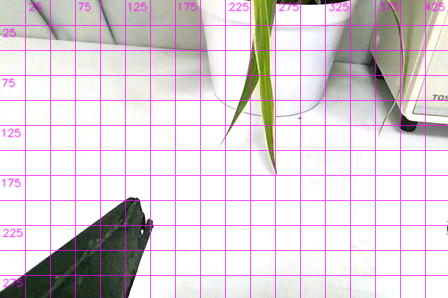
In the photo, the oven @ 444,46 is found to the right of the gripper.
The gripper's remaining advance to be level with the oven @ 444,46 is 9.8 inches.
